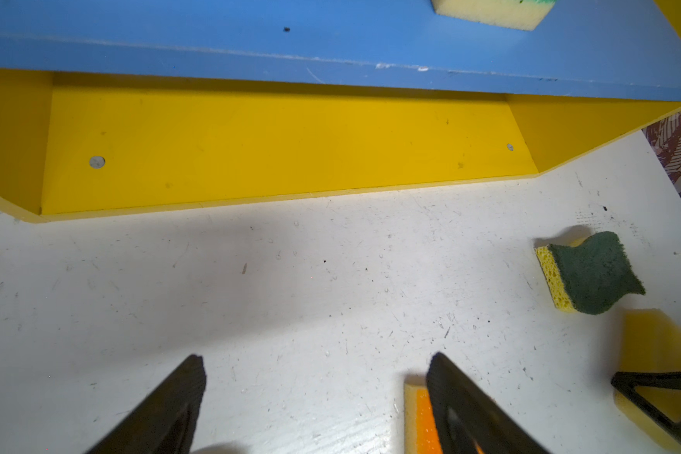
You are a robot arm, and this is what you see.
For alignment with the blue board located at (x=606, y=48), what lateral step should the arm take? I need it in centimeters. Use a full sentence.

The left/right displacement of the blue board located at (x=606, y=48) relative to the tool tip is 19.7 centimeters right.

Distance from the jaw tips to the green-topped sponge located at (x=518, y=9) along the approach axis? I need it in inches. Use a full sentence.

Moving straight along its axis, the tool tip reaches the level of the green-topped sponge located at (x=518, y=9) after 4.2 inches.

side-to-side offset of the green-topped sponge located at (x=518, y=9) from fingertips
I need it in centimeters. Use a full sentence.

The lateral move that lines the hand up with the green-topped sponge located at (x=518, y=9) is 11.1 centimeters right.

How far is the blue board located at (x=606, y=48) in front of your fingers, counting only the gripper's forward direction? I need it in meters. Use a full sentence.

The gripper's remaining advance to be level with the blue board located at (x=606, y=48) is 0.138 meters.

